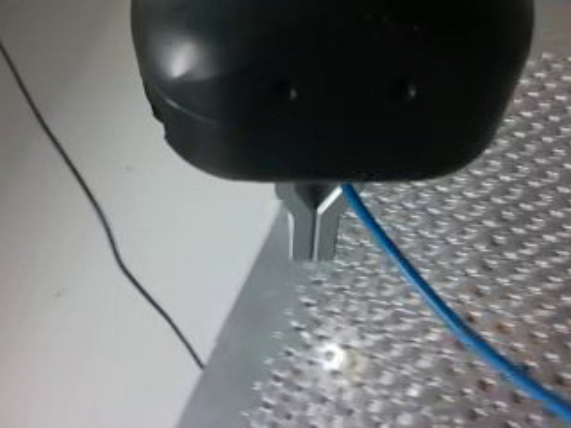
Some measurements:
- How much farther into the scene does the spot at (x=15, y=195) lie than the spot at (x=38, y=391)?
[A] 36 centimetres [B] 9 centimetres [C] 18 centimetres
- [A] 36 centimetres
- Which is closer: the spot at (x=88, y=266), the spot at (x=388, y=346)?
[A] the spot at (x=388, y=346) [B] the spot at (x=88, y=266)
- [A] the spot at (x=388, y=346)
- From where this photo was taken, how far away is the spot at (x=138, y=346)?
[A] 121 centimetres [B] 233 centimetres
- [A] 121 centimetres
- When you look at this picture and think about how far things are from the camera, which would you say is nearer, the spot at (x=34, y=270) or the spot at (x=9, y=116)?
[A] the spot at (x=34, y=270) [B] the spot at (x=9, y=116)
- [A] the spot at (x=34, y=270)
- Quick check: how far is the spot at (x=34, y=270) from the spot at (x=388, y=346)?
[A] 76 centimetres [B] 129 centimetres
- [B] 129 centimetres
